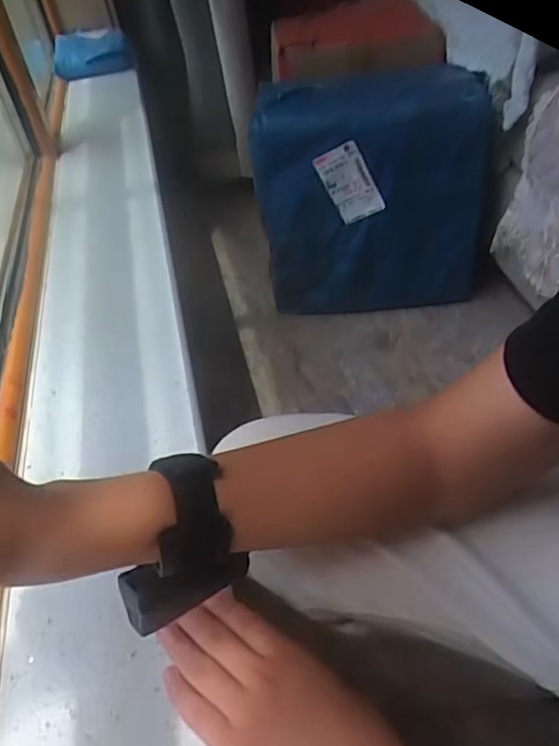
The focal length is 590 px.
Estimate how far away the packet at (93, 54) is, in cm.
125.7
